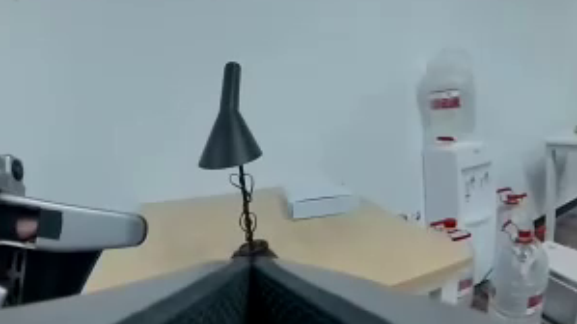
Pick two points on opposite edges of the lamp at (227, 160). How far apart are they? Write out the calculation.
Real size ≈ 13.0 cm
Opposite edges: (199, 163), (259, 157)
Size in the image = √((259 - 199)² + (163 - 157)²) = 60 px
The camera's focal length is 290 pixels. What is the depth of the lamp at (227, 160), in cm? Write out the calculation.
Depth = focal length · real size / size in the image = 290 · 13.0 / 60 = 62.8 cm
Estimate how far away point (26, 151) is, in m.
1.353
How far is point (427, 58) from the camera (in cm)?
163.9
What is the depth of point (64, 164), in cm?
138.1
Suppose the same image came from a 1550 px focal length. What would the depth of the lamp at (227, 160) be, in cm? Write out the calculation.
Depth = focal length · real size / size in the image = 1550 · 13.0 / 60 = 335.8 cm
